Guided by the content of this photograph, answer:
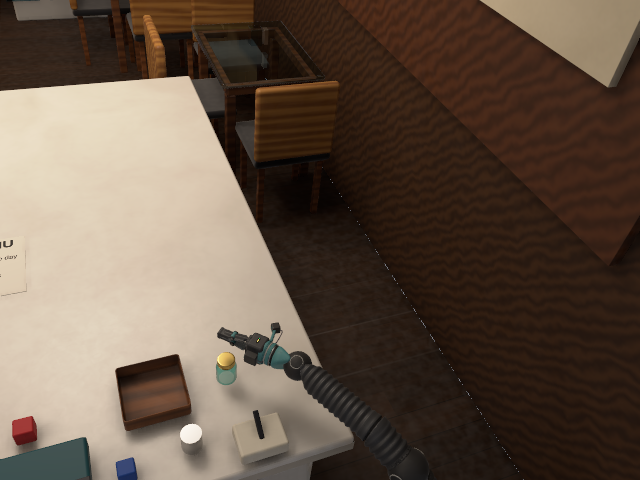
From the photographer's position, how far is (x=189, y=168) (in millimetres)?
2455

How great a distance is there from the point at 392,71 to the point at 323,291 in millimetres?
1154

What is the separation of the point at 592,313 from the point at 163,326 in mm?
1368

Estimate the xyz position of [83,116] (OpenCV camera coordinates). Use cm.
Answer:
(-109.7, -57.3, 267.2)

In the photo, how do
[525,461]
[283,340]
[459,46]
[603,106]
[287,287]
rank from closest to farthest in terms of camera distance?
[603,106] → [283,340] → [459,46] → [525,461] → [287,287]

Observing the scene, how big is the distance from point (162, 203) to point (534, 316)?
4.842ft

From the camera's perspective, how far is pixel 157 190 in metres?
2.324

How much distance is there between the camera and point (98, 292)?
6.232 ft

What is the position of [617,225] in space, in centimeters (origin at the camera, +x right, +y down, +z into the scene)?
(84.8, -4.1, 164.2)

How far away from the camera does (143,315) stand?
1848 millimetres

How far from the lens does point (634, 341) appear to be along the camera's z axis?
67.24 inches

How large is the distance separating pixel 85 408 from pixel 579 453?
1.635 m

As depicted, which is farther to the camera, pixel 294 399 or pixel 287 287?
pixel 287 287

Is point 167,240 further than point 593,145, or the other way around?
point 167,240

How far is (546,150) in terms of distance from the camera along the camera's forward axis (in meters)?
1.850

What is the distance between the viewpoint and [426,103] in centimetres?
253.2

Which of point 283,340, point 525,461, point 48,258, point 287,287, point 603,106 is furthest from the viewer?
point 287,287

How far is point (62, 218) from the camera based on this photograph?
2.146 metres

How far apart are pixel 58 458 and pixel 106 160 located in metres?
1.378

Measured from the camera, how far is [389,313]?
294.6cm

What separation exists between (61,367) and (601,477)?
1.769 metres

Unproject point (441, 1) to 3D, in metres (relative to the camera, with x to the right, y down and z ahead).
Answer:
(0.471, -0.924, 2.232)

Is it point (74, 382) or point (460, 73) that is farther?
point (460, 73)
